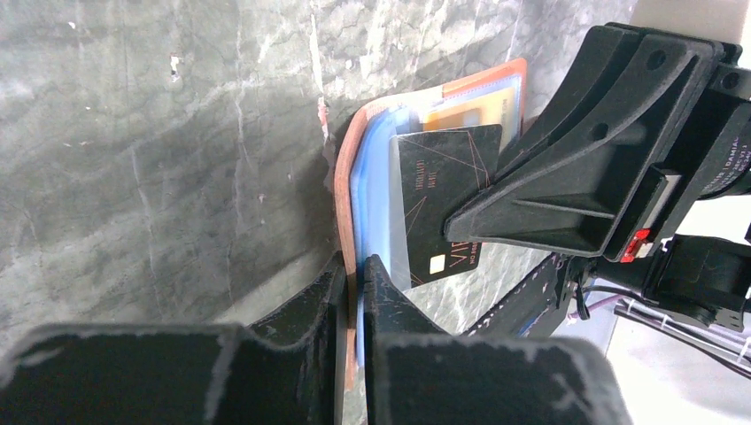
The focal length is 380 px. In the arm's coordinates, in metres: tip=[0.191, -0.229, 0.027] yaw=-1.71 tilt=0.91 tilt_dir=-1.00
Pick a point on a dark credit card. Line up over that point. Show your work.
Dark credit card: at (446, 157)
Spot straight below the gripper: (322, 241)
Error right in the picture ≈ 0.050 m
Error up in the picture ≈ 0.034 m
Picture right, in the arm's axes = (cos(yaw), sin(yaw)) = (cos(-1.71), sin(-1.71)) = (-0.139, -0.990)
Picture up, in the arm's axes = (-sin(yaw), cos(yaw)) = (0.990, -0.139)
Move = error right · picture right + error up · picture up = 0.050 · (-0.139, -0.990) + 0.034 · (0.990, -0.139) = (0.027, -0.054) m
New position = tip + move = (0.191, -0.229) + (0.027, -0.054) = (0.218, -0.283) m
Distance to move = √(0.027² + (-0.054)²) = 0.060 m
Lined up already (within 0.02 m)? 0.060 ≥ 0.02, so no
